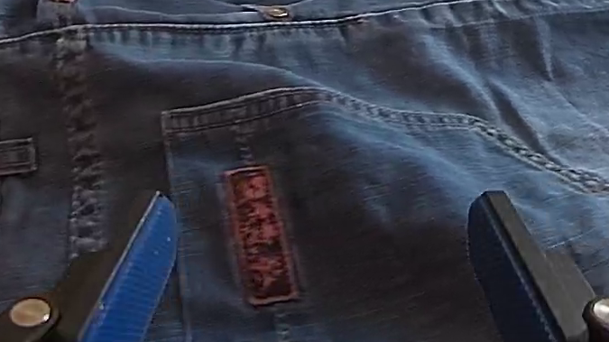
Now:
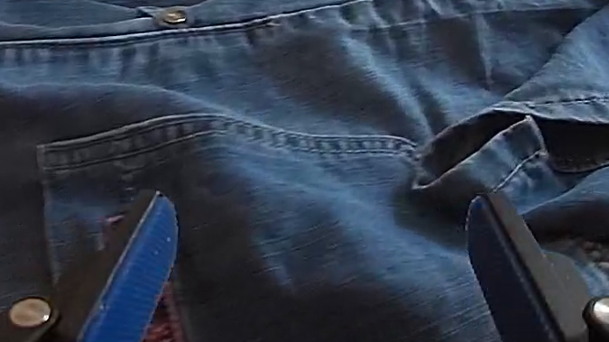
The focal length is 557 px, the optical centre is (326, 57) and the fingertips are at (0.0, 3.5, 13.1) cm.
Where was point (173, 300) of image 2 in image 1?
[285, 237]
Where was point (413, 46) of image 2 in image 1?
[484, 42]
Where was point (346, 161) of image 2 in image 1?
[430, 132]
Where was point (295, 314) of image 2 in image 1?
[389, 249]
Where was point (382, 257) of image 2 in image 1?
[462, 201]
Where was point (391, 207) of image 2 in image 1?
[469, 166]
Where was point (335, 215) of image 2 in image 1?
[423, 167]
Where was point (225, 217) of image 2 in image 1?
[331, 168]
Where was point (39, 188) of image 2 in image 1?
[161, 148]
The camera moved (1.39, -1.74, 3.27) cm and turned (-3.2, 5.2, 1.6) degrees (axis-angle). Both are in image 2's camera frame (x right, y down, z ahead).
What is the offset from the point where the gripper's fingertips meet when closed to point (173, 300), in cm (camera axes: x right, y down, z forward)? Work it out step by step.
Match in image 1: (285, 237)
Lens distortion: too large to triangulate
Depth ≈ 13.2 cm
Right of the camera ≈ -4.0 cm
Down from the camera ≈ 6.3 cm
From the fingertips = (right, down, depth) - fingertips = (-4.0, 6.3, 13.2) - (0.0, 3.5, 13.1) = (-4.0, 2.8, 0.1) cm
Between the fingers? no
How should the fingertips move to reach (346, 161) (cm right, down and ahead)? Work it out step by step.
Match in image 1: (430, 132)
Lens distortion: small
Without the rotation = (430, 132) rotated by (3.2, -5.2, -1.6) degrees = (380, 98)
Disparity in y = 98 - 161 = -63 px
Pixels from centre = 98 - 57 = 41 px
Depth = (focal length * move down - pixels from centre * move ahead) / disparity = (557 * (-1.74) - 41 * 3.27) / (-63) = (-969.18 - 134.07) / (-63) = -1103.25 / (-63) = 17.5 cm
Right of the camera = (x - centre x) * depth / focal length = (346 - 326) * 17.5 / 557 = 0.6 cm
Down from the camera = (y - centre y) * depth / focal length = (161 - 57) * 17.5 / 557 = 3.3 cm
From the fingertips = (right, down, depth) - fingertips = (0.6, 3.3, 17.5) - (0.0, 3.5, 13.1) = (0.6, -0.2, 4.4) cm
Between the fingers? no
